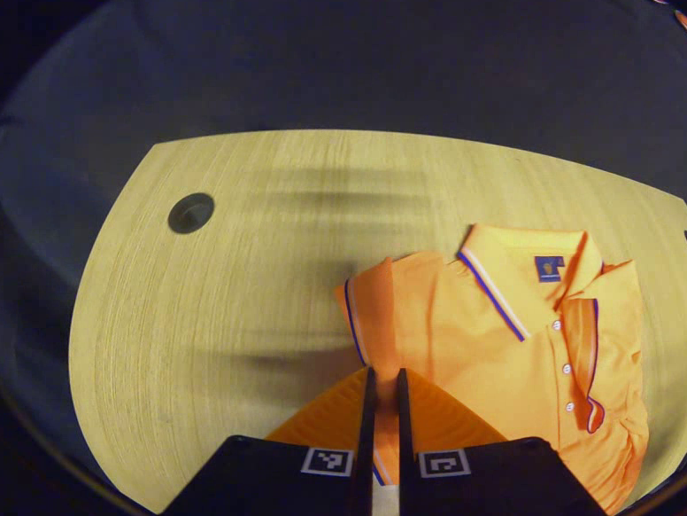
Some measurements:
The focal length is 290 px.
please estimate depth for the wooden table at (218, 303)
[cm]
approx. 21.7 cm
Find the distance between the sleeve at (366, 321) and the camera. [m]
approx. 0.160 m
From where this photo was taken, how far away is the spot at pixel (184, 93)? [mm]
approx. 249 mm
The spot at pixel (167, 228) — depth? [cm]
approx. 25.7 cm
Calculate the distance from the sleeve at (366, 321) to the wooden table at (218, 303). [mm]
approx. 131 mm
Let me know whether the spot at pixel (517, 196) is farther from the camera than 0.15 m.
yes
